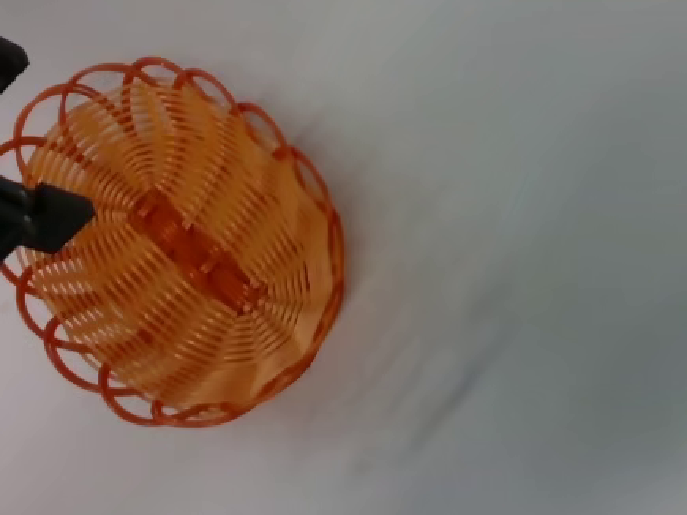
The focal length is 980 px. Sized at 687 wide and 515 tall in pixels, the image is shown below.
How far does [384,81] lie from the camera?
0.346 meters

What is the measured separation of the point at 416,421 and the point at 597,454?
6.0cm

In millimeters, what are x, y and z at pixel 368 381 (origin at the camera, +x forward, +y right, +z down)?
(339, 9, 43)

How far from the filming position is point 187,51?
36.4cm

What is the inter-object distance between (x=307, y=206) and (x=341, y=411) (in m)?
0.072

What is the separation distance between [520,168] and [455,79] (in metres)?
0.039

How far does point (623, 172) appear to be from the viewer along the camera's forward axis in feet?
1.073

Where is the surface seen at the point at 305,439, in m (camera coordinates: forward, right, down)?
(0.342, -0.013, 0.063)

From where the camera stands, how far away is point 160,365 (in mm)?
313

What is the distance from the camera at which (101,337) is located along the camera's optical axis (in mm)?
307

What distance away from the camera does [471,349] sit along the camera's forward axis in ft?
1.092

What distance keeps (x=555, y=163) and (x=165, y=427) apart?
16.5cm

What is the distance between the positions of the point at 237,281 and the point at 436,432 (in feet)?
0.277

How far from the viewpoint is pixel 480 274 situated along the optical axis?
1.096 ft

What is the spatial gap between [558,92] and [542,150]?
2.1 cm

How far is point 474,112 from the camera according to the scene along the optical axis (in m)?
0.339

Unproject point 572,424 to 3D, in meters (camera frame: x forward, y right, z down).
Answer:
(0.324, 0.075, 0.055)

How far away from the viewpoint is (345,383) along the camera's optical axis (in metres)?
0.341
